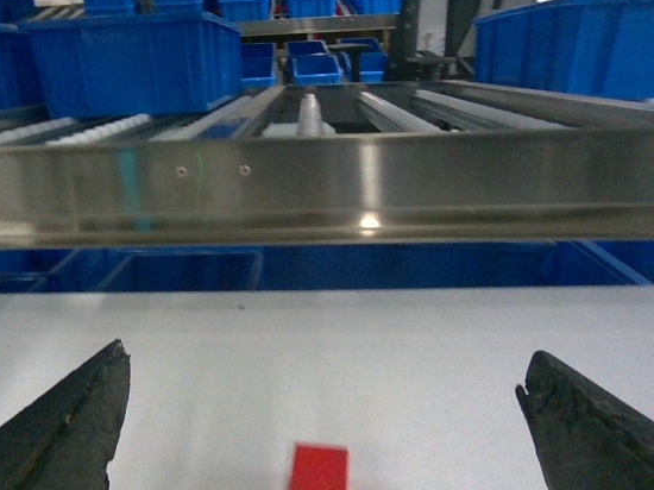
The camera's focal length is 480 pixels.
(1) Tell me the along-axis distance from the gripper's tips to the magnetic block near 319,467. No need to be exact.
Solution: 0.11 meters
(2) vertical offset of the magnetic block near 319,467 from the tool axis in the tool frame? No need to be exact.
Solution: 0.19 meters down
